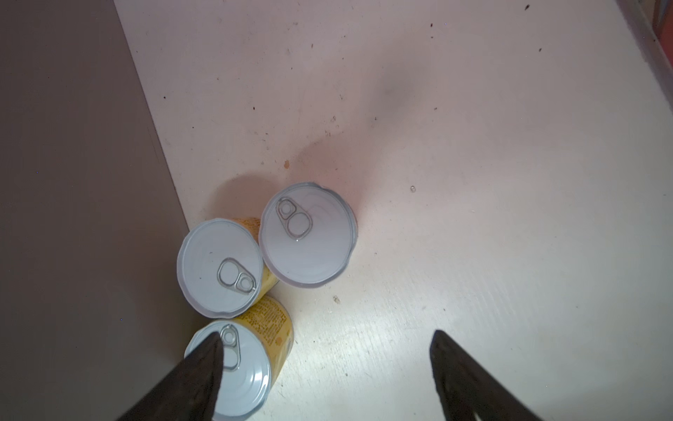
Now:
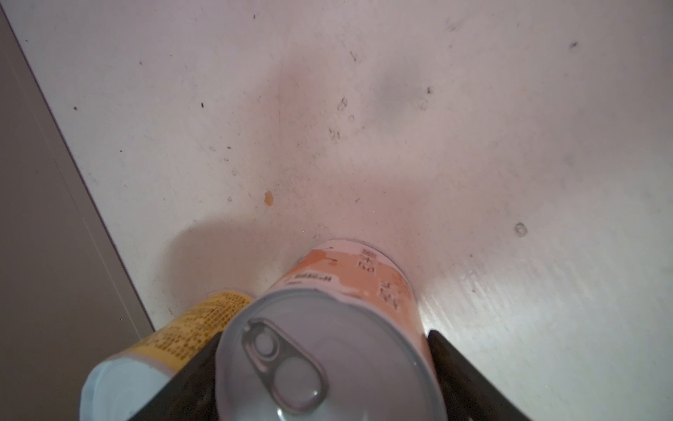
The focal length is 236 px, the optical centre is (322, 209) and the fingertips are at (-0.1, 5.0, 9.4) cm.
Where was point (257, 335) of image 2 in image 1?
[283, 204]
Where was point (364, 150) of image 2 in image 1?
[342, 143]
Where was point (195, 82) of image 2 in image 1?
[251, 95]
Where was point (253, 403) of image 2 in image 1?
[277, 236]
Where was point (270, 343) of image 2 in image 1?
[288, 208]
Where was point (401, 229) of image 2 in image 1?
[357, 186]
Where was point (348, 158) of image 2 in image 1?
[334, 146]
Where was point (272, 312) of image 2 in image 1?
[291, 194]
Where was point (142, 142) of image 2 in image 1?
[209, 124]
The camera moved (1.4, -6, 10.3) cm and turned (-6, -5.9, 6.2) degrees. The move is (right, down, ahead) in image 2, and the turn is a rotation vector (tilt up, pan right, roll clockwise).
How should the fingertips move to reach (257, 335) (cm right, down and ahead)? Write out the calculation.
Same point in image 1: (283, 204)
Lens distortion: small
Corrected for the turn = (283, 204) rotated by (6, 5.9, -6.2) degrees = (306, 182)
Disparity in y = 182 - 335 = -153 px
Pixels from centre = 182 - 209 = -27 px
Depth = (focal length · move down - pixels from centre · move ahead) / disparity = (236 · (-6) - (-27) · 10.3) / (-153) = (-1416 - (-278.1)) / (-153) = -1137.9 / (-153) = 7.4 cm
Right of the camera ≈ -2.1 cm
Down from the camera ≈ 3.7 cm
From the fingertips = (right, down, depth) - fingertips = (-2.1, 3.7, 7.4) - (-0.1, 5.0, 9.4) = (-2.0, -1.3, -2.0) cm
Would the fingertips close on that exact spot? no
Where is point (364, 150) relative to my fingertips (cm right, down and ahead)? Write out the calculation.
Same point in image 1: (342, 143)
Lens distortion: small, but non-square pixels can throw off triangulation
Estimated depth ≈ 12.1 cm
Right of the camera = (x - centre x) · depth / focal length = (364 - 322) · 12.1 / 236 = 2.2 cm
Down from the camera = (y - centre y) · depth / focal length = (150 - 209) · 12.1 / 236 = -3.0 cm
From the fingertips = (right, down, depth) - fingertips = (2.2, -3.0, 12.1) - (-0.1, 5.0, 9.4) = (2.3, -8.0, 2.7) cm
Would the fingertips close on that exact spot? no
